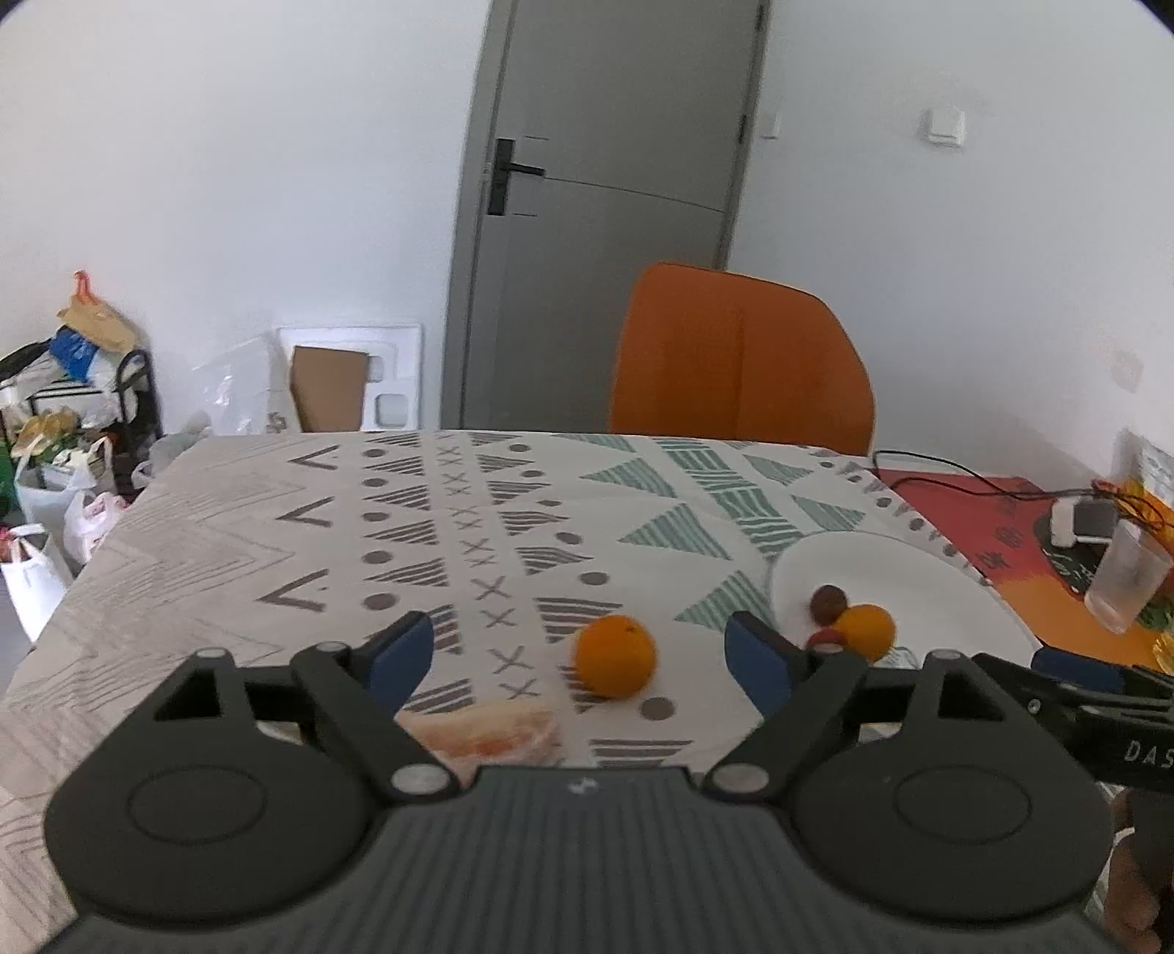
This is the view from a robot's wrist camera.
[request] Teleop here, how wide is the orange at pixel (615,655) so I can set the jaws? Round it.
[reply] Roughly 0.04 meters.
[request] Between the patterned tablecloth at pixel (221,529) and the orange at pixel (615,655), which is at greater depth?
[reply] My answer is the patterned tablecloth.
